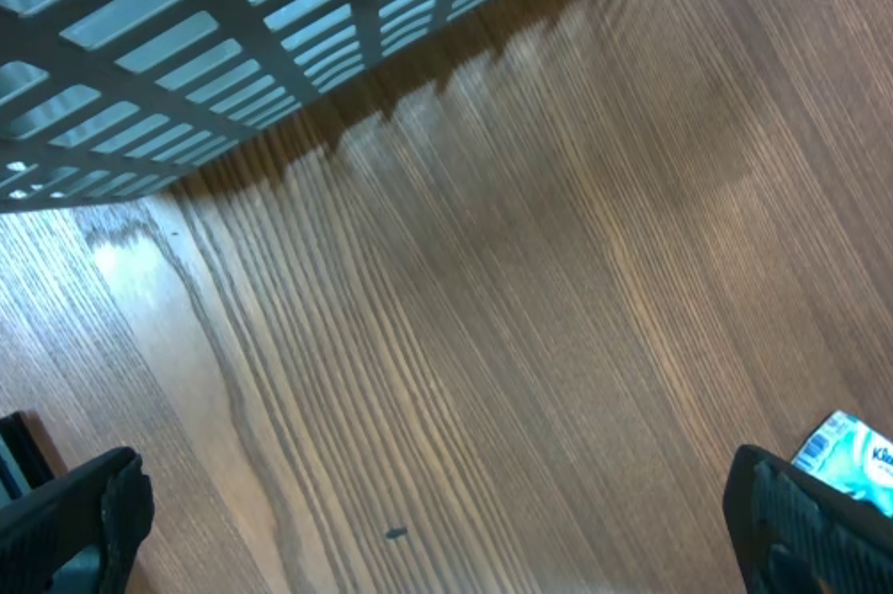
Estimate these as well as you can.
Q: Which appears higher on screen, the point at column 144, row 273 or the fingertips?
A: the point at column 144, row 273
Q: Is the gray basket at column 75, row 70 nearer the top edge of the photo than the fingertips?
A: yes
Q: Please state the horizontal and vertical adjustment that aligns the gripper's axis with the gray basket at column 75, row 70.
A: left by 8.6 centimetres and up by 5.6 centimetres
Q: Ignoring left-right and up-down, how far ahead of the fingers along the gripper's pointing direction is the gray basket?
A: 7.3 centimetres
